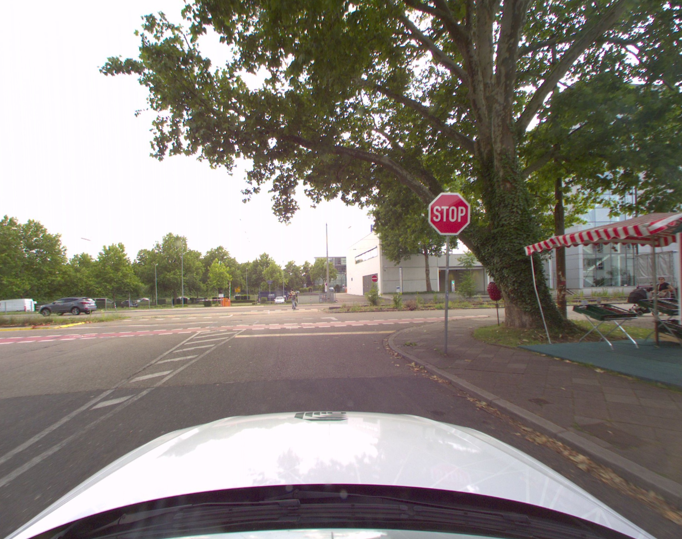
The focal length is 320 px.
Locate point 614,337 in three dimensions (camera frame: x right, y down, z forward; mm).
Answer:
(6270, 1571, 7737)

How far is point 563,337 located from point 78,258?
86344 millimetres

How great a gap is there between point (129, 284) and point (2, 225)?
20973 millimetres

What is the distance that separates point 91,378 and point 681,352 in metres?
10.7

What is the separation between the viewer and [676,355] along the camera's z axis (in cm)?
585

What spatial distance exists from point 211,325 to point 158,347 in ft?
19.4

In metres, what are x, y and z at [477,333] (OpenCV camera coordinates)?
(3.80, 1.80, 9.12)

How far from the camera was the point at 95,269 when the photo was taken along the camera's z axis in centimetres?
5944

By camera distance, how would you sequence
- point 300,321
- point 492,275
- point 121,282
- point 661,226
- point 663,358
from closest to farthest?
point 663,358 → point 661,226 → point 492,275 → point 300,321 → point 121,282

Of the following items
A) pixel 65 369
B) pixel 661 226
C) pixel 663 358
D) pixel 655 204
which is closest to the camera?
pixel 663 358

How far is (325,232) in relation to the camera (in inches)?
1545

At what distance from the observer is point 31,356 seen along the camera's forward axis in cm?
786

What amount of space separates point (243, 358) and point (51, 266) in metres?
67.1

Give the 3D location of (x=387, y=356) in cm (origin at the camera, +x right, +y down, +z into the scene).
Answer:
(107, 203, 736)

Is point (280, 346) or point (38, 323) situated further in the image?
point (38, 323)

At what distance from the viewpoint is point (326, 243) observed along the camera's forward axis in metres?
39.1

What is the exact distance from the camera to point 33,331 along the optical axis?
14.1m

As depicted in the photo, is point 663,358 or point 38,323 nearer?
point 663,358

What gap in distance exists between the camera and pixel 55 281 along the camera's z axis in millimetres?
49738

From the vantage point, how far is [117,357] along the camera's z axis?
726 centimetres

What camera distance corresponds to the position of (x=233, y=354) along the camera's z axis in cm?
743

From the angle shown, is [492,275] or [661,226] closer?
[661,226]

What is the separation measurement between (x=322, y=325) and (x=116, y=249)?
6681 cm
